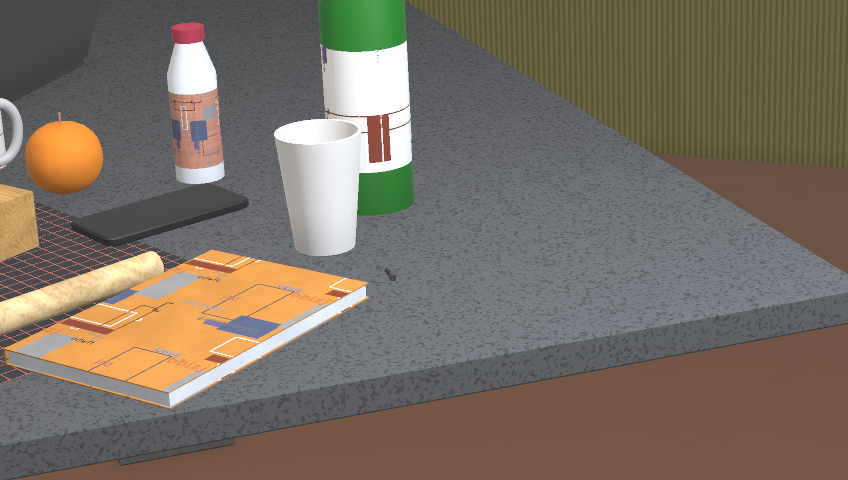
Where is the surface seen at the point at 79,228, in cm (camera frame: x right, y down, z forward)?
(-30.3, -1.0, 170.3)

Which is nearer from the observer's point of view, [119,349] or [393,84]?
[119,349]

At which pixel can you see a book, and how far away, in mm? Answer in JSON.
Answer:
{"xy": [186, 327], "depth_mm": 1457}

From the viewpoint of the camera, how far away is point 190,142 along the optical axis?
71.52 inches

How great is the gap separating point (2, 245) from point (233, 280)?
9.18 inches

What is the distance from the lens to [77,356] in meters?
1.414

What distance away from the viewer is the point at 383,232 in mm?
1679

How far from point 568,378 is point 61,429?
2284mm

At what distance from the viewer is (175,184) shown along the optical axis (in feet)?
6.009

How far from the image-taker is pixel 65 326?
1470 millimetres

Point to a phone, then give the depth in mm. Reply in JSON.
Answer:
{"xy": [159, 214], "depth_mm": 1724}

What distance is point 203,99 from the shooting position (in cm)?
180.5

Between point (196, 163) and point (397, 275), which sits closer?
point (397, 275)

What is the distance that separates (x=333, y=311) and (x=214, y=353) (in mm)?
125

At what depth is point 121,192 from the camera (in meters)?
1.816

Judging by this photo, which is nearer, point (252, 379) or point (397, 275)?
point (252, 379)

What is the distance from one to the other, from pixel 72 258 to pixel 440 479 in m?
1.621

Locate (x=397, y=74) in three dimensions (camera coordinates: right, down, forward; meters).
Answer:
(-0.023, -0.145, 1.692)

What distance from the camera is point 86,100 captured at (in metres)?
2.128
